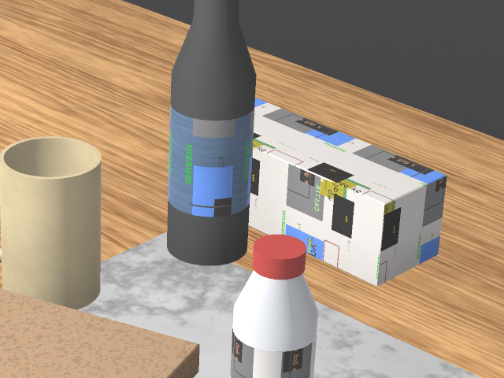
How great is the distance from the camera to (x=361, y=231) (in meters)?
1.116

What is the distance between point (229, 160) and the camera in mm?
1105

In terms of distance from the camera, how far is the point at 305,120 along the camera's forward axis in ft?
3.995

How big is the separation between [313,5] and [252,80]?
102.42 inches

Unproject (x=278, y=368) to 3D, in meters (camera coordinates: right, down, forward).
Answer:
(0.015, 0.102, 0.890)

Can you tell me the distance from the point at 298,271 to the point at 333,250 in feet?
0.870

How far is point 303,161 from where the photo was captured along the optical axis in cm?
114.9

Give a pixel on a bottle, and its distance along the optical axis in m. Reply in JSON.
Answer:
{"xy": [275, 314], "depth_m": 0.879}

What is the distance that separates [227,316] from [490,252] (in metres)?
0.225

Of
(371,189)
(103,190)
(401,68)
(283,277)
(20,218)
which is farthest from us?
(401,68)

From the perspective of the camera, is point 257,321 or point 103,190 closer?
point 257,321

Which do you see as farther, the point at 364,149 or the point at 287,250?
the point at 364,149

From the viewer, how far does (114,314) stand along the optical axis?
1.070 meters

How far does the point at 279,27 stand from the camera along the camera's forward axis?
11.554 feet

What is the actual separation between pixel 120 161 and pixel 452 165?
10.95 inches

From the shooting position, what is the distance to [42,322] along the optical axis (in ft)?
3.326

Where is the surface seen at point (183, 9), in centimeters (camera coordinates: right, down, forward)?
(-15.8, -41.4, 360.0)

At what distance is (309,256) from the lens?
1159mm
